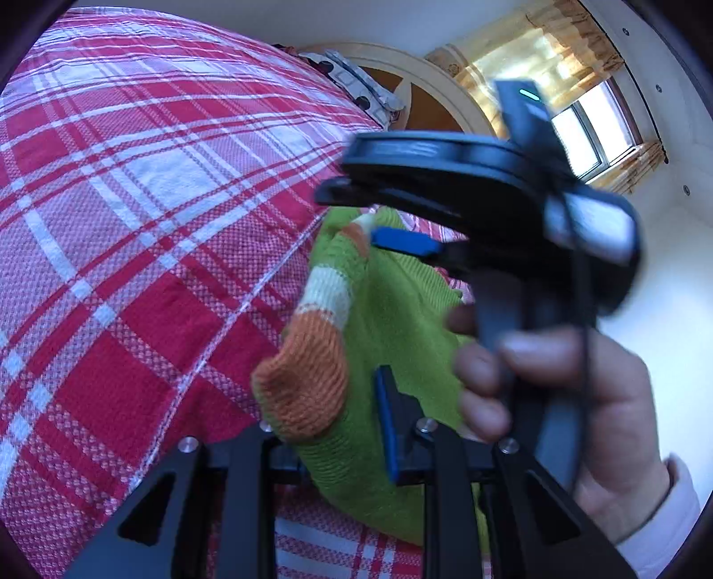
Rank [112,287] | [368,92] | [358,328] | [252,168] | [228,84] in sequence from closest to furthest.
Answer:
[112,287]
[358,328]
[252,168]
[228,84]
[368,92]

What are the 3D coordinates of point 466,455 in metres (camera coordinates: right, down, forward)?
(0.036, 0.045, 0.069)

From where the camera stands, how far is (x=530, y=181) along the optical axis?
0.220 ft

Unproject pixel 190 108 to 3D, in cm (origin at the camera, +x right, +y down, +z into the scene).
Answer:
(-12.1, -15.3, 14.4)

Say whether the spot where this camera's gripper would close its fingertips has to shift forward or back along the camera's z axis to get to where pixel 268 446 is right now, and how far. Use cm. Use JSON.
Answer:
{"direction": "back", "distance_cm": 5.8}

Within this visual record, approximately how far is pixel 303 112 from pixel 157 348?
37.2cm

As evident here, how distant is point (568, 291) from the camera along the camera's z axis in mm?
83

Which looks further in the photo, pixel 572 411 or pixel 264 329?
pixel 264 329

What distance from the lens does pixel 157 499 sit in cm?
4.4

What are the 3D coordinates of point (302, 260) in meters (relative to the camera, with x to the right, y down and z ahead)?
(-0.026, -0.027, 0.157)

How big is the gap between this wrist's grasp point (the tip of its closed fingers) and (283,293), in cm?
5.2

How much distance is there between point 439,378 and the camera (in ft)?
0.546

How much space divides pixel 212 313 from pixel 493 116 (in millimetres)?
1810

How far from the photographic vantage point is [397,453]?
0.236 ft

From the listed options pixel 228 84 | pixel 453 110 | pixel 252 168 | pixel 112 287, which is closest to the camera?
pixel 112 287

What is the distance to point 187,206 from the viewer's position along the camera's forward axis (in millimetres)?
109

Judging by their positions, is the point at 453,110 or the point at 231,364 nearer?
the point at 231,364

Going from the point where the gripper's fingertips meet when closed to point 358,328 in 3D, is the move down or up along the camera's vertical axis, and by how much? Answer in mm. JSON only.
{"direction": "up", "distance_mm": 25}

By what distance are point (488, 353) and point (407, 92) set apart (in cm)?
165.4

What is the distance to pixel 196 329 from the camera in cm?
8.9

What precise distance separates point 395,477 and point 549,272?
3.58 inches

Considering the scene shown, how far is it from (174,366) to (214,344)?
0.061ft

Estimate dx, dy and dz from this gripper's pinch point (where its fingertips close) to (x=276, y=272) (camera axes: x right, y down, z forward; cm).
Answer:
(-3.5, -5.2, 0.5)

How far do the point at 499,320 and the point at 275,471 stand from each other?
0.324ft

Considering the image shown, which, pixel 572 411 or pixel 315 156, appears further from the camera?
pixel 315 156

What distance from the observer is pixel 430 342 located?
0.598ft

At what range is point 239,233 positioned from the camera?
0.128m
